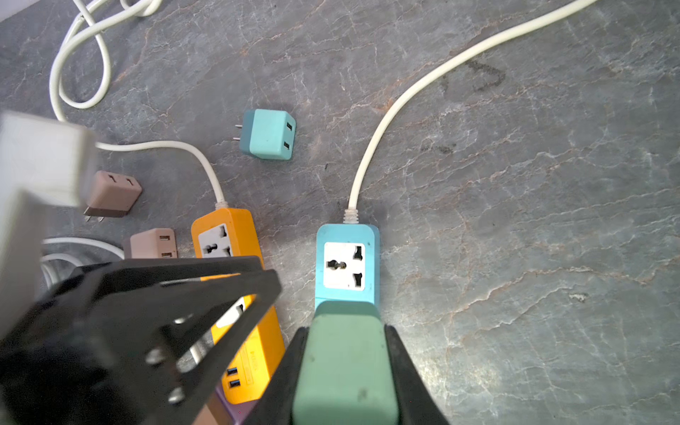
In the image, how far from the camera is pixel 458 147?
204mm

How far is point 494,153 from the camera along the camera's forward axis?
0.642 feet

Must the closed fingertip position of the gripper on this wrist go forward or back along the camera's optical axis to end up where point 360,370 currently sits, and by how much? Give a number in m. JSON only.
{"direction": "back", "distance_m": 0.031}

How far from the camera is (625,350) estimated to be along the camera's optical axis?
6.44 inches

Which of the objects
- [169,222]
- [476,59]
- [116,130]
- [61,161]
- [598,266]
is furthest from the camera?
[116,130]

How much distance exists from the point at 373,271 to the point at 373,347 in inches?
4.46

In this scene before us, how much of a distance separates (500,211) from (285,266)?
19.5 centimetres

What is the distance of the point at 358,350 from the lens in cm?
7.0

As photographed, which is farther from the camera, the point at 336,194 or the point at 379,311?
the point at 336,194

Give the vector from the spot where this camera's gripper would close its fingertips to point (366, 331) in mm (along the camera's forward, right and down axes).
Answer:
(-17, 9, -12)

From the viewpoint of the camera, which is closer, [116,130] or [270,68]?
[270,68]

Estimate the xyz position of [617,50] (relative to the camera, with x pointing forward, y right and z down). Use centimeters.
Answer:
(18.0, 20.7, -10.9)

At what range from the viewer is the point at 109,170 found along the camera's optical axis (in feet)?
1.053

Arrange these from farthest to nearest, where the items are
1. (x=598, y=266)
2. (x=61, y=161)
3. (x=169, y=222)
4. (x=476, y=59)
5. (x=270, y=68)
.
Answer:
(x=169, y=222), (x=270, y=68), (x=476, y=59), (x=598, y=266), (x=61, y=161)

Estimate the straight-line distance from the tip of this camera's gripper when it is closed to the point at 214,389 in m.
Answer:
0.074

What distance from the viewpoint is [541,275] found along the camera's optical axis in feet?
0.591

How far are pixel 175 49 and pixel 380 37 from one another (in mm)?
264

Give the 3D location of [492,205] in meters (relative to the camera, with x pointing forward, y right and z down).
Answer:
(0.193, 0.120, 0.000)

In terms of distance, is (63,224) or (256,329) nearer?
(256,329)

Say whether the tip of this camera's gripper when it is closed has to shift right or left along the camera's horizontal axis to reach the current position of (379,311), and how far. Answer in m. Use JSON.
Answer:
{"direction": "right", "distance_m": 0.033}

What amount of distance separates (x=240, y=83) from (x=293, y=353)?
0.280 m

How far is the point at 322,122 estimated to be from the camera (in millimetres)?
240

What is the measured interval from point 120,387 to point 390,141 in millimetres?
217

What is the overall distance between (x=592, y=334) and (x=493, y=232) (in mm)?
89

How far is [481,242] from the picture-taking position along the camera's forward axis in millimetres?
193

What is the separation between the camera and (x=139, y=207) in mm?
299

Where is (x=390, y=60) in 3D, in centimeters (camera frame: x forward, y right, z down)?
(22.7, 4.5, -12.8)
